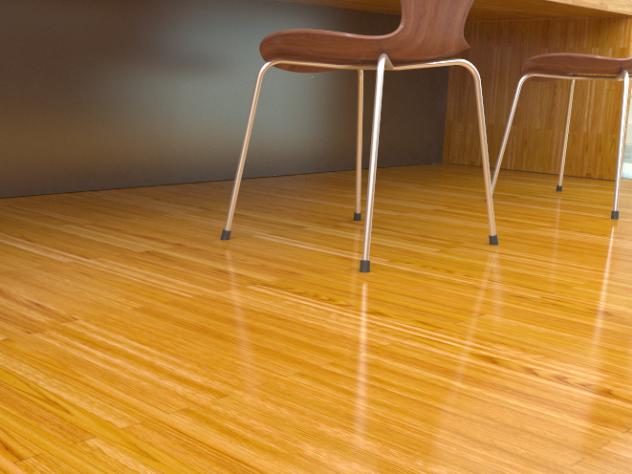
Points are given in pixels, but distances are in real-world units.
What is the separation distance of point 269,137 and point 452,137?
3.26 feet

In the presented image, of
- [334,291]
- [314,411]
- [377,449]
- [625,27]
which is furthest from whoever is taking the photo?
[625,27]

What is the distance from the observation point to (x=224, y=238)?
5.49 feet

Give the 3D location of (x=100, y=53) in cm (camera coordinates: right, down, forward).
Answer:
(-58, -49, 226)

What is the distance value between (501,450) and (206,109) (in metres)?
1.96

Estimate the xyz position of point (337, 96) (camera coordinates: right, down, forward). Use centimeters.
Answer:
(7, -49, 298)

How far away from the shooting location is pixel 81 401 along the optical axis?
2.67 feet

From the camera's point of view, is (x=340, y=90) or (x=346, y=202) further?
(x=340, y=90)

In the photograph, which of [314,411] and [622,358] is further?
[622,358]

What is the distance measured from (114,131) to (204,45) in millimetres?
402

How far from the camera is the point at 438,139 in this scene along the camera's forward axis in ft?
11.4

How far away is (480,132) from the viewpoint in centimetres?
168

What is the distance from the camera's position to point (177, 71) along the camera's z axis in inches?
96.7

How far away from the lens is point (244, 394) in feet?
2.81

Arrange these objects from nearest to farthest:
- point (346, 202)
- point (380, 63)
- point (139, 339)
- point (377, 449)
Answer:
point (377, 449)
point (139, 339)
point (380, 63)
point (346, 202)

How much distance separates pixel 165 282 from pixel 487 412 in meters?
0.63

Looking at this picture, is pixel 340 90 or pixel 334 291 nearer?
pixel 334 291

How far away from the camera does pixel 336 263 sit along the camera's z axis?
59.0 inches

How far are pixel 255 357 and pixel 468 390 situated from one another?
24cm

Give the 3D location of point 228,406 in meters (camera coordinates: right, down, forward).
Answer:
(-0.09, 0.17, 0.82)

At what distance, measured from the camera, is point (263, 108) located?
273 centimetres

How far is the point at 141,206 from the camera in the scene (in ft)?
6.75

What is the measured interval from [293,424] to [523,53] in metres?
2.70
